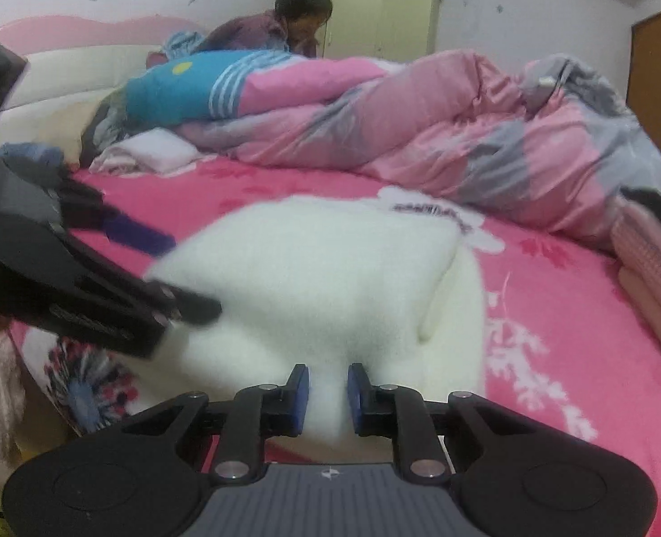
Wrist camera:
Input: is pixel (x=195, y=79) behind pixel (x=198, y=46) depth-wise
Write 1 for yes and 0 for no.
Output: 0
Input: the camera and pixel (x=382, y=296) less than 5 inches apart? Write 1 for yes and 0 for no.
Output: 0
Input: what is distance of pixel (x=408, y=191) to the camera
Output: 24.2 inches
